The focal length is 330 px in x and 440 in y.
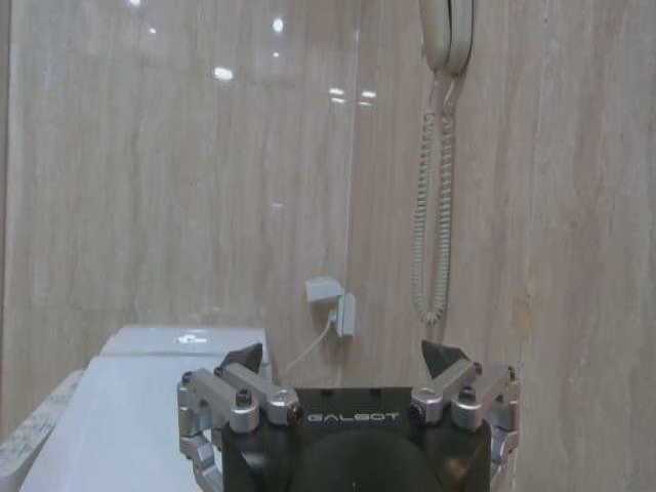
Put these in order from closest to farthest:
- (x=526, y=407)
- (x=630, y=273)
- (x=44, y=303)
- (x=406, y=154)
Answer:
(x=630, y=273)
(x=526, y=407)
(x=406, y=154)
(x=44, y=303)

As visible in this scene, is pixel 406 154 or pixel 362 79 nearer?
pixel 406 154

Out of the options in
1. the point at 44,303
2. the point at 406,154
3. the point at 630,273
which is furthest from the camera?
the point at 44,303

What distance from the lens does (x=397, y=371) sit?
0.690 meters

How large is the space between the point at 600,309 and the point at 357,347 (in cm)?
76.7

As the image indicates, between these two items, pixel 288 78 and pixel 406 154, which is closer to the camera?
pixel 406 154

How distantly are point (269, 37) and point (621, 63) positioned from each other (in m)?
1.004

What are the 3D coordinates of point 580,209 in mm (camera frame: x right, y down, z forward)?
(215, -28, 289)

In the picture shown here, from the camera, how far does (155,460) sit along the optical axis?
579 mm

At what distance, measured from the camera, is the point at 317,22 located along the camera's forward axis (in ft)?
3.592

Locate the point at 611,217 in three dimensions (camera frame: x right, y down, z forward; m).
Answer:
(0.219, -0.021, 0.261)

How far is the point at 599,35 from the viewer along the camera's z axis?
11.01 inches

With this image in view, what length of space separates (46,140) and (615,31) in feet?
4.092

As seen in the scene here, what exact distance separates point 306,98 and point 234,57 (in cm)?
24.6

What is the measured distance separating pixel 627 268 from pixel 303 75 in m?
0.993

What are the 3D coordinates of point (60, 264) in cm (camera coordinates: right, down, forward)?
(-76.9, 2.5, 93.6)

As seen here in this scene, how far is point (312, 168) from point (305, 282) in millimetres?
273

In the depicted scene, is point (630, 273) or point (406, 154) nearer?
point (630, 273)

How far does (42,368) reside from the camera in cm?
91.5

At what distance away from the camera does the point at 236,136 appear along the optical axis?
1.039 meters

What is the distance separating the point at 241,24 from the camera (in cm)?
105.7

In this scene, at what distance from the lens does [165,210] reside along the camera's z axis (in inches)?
39.17

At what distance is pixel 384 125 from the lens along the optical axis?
86.0 centimetres
